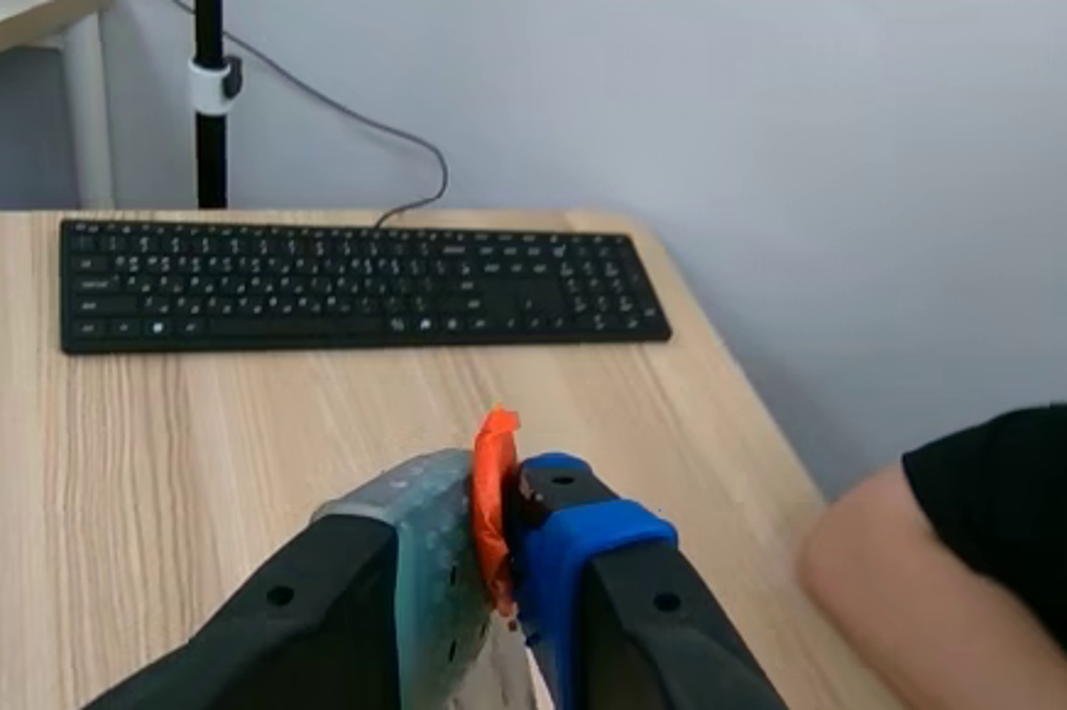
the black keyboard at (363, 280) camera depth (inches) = 26.2
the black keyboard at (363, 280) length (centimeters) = 41.0
